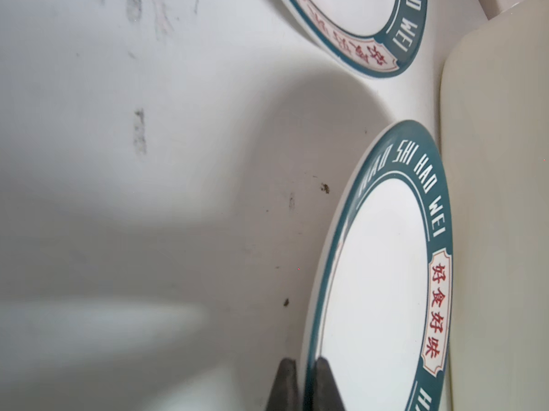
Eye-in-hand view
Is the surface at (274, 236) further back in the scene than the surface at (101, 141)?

yes

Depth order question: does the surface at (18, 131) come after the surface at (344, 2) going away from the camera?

no

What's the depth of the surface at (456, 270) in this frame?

22.4 cm.

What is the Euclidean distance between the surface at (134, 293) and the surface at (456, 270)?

roughly 22.3 cm

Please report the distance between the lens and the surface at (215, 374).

Looks like 10.4 cm.

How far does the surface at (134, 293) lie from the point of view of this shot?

8.9 cm from the camera.

